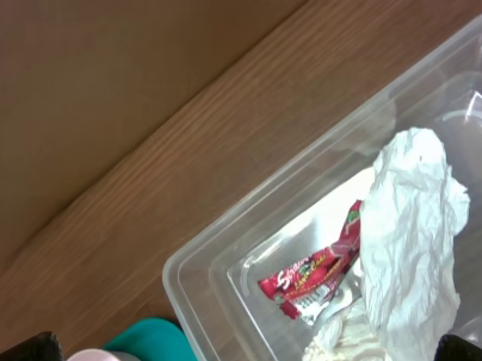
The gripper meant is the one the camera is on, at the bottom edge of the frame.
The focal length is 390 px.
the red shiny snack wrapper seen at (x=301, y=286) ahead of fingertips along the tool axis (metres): 0.20
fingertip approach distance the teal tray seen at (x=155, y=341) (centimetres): 26
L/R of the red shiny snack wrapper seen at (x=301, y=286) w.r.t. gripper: right
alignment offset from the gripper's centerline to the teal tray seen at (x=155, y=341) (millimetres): 102 to the left, 236 down
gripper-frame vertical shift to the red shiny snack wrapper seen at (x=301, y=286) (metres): 0.12 down
